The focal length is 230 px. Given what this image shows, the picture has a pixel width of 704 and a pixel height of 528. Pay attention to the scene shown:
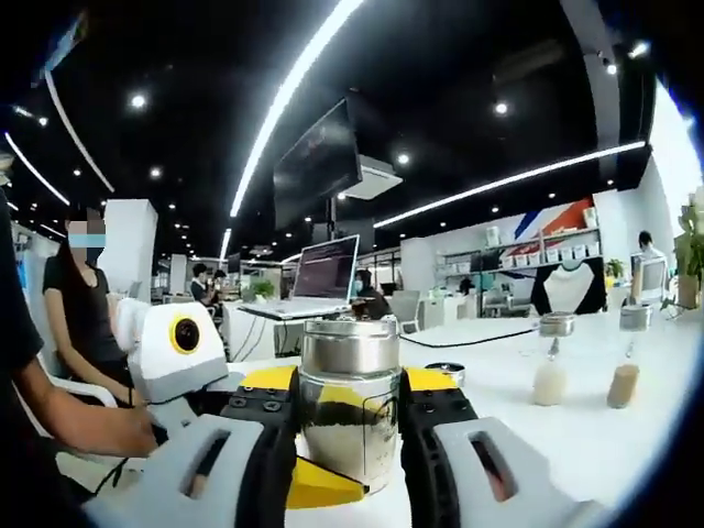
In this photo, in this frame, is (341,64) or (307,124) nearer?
(341,64)

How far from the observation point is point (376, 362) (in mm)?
86

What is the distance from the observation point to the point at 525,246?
154.35 inches

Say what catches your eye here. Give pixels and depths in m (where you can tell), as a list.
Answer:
- seasoning bottle (351,413): 0.079 m
- small shaker (460,375): 0.178 m
- person (83,319)
- laptop (323,281): 0.839 m

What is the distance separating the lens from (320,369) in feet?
0.28

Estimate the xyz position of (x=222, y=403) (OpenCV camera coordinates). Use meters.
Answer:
(-0.094, 0.103, 0.129)

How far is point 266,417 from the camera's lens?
60 mm

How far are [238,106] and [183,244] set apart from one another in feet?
17.07

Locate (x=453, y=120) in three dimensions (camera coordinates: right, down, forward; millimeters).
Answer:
(1341, -1848, 2367)

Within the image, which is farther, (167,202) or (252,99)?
(167,202)

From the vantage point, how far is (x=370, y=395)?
0.08 m

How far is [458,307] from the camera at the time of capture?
11.202 feet

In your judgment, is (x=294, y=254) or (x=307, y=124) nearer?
(x=307, y=124)

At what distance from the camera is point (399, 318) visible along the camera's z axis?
246.5 centimetres

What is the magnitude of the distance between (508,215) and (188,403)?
19.244ft

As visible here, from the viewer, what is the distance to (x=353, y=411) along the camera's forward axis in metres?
0.08

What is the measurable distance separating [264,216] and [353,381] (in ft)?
18.50

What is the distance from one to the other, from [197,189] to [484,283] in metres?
5.52
